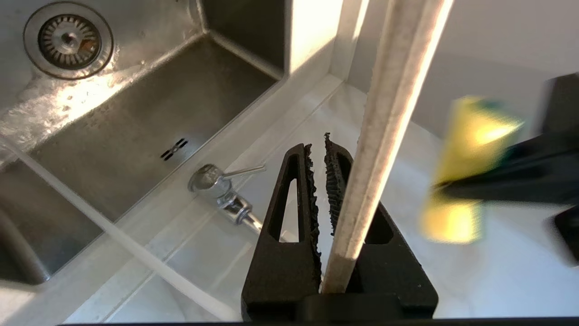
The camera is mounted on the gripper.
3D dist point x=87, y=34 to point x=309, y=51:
38 centimeters.
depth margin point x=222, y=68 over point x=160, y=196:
12 centimeters.
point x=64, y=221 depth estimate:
43 centimeters.
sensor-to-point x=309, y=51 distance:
59 centimeters.
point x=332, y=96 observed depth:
72 centimeters.
